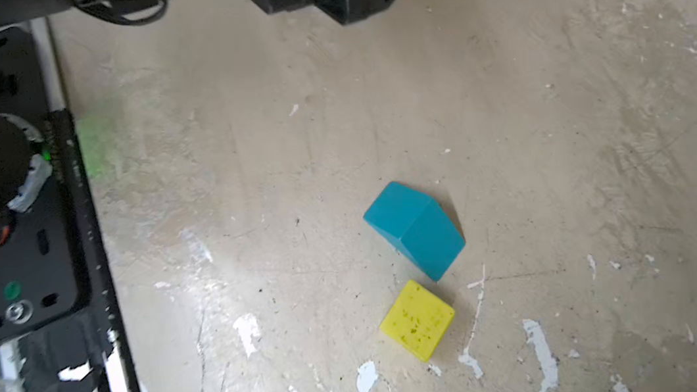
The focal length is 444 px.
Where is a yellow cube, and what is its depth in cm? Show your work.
Pixel: (416, 320)
Edges: (402, 345), (434, 295)
Span in pixels = sqrt((434 - 402)^2 + (345 - 295)^2) = 59 px
Actual span: about 3.0 cm
Depth = focal length * actual span / span in pixels = 444 * 3.0 / 59 = 22.6 cm
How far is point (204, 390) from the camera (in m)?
0.260
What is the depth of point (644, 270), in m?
0.255
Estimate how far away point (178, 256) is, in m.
0.279
